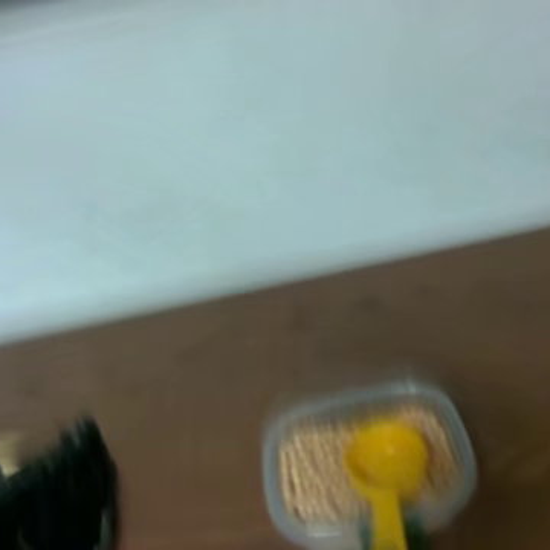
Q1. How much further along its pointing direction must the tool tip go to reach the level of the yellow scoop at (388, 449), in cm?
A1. around 22.7 cm

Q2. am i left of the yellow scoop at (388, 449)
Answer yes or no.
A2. yes

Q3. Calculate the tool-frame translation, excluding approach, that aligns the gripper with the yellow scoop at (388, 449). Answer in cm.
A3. right 3.9 cm, down 22.0 cm

